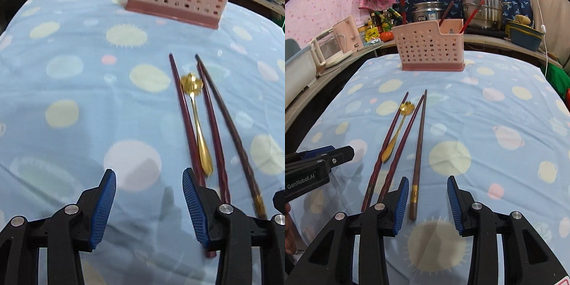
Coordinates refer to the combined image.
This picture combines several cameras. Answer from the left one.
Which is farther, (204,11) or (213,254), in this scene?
(204,11)

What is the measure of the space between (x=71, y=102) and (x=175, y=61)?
0.469 feet

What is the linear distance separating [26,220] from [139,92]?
16.4cm

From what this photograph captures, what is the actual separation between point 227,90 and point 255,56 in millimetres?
143

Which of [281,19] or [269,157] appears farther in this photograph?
[281,19]

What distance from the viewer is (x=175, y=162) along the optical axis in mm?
167

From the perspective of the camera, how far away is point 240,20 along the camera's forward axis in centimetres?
34.8

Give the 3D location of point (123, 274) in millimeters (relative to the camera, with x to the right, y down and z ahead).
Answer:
(-15, 101, 119)

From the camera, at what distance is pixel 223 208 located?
0.255 feet

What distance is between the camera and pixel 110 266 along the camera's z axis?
12.1cm

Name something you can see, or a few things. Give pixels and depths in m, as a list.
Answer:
- darker brown chopstick (228, 123): 0.194 m
- gold spoon (199, 123): 0.190 m

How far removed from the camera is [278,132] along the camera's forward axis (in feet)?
0.65

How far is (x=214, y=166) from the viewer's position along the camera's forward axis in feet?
0.56

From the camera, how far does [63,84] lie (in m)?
0.19

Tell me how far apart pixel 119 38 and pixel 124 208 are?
8.74 inches

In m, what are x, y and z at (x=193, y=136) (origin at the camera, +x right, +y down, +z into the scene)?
(0.049, -0.005, 0.180)

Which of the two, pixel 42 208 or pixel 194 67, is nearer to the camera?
pixel 42 208

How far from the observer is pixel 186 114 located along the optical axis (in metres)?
0.19
